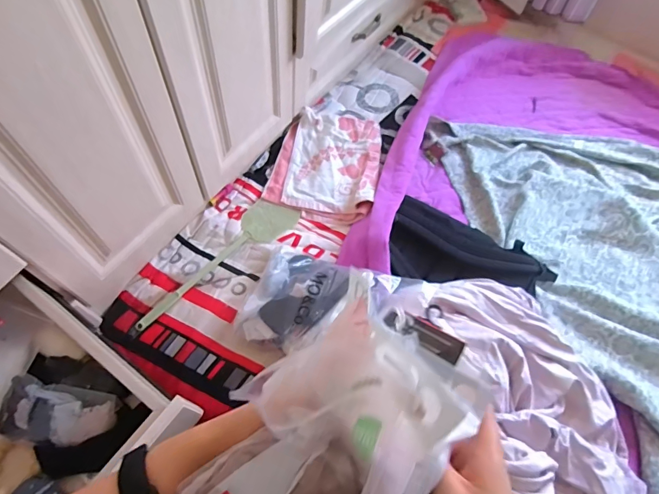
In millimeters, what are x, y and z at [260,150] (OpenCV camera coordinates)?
(-185, -260, 1077)

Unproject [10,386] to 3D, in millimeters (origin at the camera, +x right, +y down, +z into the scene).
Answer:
(-519, 227, 629)

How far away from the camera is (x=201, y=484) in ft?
0.907

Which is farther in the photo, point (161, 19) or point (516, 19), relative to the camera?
point (516, 19)

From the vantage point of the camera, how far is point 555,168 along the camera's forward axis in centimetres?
119.2

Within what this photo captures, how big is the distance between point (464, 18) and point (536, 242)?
87.7 cm

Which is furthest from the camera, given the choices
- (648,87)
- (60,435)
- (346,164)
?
(648,87)

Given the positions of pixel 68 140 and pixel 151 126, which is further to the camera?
pixel 151 126

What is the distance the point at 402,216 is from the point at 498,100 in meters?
0.591

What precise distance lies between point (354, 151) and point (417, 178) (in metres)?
0.196

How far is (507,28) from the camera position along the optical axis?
1448 mm

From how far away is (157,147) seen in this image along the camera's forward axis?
76.8cm

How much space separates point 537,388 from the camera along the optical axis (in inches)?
32.79

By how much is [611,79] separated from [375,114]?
0.817m

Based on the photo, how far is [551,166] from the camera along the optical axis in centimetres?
118.9

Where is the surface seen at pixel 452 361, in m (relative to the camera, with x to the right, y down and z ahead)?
(0.103, 0.096, 0.340)

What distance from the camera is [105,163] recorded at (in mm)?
698

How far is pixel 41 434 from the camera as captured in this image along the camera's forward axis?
0.611 meters

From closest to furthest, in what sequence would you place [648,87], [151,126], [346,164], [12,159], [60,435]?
[12,159], [60,435], [151,126], [346,164], [648,87]

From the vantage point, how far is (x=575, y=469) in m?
0.796

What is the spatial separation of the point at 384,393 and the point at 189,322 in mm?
752

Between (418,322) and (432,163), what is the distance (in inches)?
36.07

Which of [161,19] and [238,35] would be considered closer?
[161,19]
